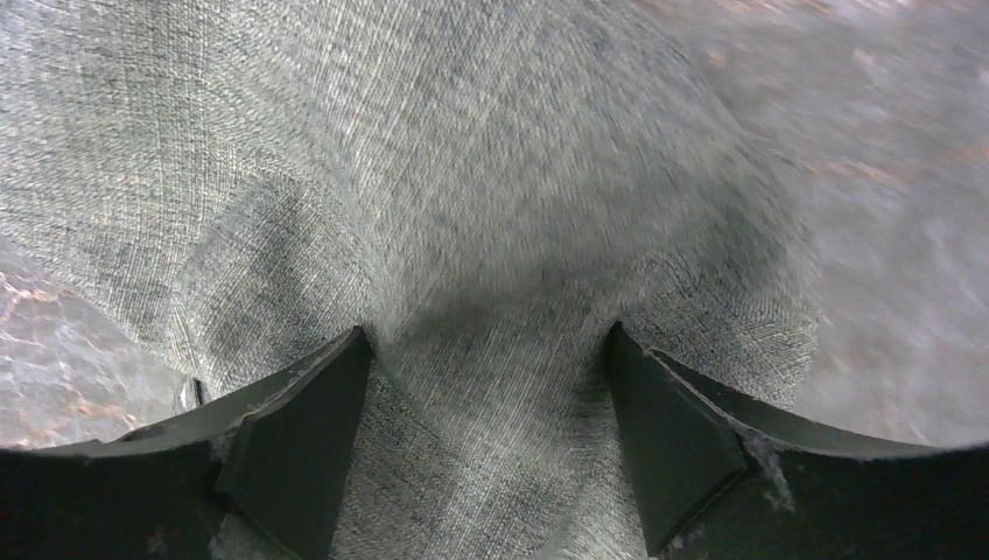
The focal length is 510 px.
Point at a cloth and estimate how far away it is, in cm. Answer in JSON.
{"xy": [464, 175], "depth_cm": 13.2}
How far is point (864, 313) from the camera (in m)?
0.150
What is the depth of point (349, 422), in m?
0.129
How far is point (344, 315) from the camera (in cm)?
14.9
